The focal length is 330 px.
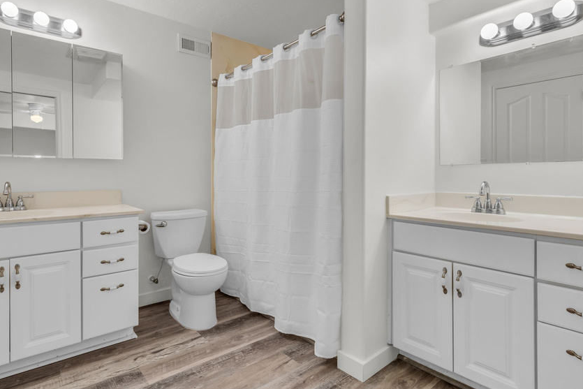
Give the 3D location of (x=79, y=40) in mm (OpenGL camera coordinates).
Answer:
(-1491, 1083, -2162)

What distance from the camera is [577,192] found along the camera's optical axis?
69.5 inches

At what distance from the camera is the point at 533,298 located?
4.66 ft

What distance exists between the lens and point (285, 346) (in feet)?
6.81

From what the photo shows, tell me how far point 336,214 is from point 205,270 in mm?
939

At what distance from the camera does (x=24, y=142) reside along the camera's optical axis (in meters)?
1.96

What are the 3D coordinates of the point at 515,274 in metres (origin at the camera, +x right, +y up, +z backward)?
(0.95, -0.34, -1.47)

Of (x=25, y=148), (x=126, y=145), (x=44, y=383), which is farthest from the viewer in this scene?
(x=126, y=145)

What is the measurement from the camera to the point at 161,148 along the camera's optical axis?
2.60 meters

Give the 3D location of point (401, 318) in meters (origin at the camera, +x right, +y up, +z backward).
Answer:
(0.59, -0.67, -1.85)

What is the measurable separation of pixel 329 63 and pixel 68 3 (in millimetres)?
1859

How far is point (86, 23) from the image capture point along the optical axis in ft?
7.18

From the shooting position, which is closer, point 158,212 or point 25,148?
point 25,148

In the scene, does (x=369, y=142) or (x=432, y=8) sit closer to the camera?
(x=369, y=142)

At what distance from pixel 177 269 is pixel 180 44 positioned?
5.98 feet

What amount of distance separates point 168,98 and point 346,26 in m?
1.59

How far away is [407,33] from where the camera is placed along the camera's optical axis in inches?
77.6

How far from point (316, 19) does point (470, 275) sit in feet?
6.97

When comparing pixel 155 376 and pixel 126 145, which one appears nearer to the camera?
pixel 155 376

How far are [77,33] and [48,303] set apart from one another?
176 centimetres

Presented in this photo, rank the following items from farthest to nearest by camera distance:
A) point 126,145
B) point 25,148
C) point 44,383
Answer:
point 126,145, point 25,148, point 44,383

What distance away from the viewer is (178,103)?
8.76ft

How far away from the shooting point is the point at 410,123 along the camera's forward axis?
6.63 feet
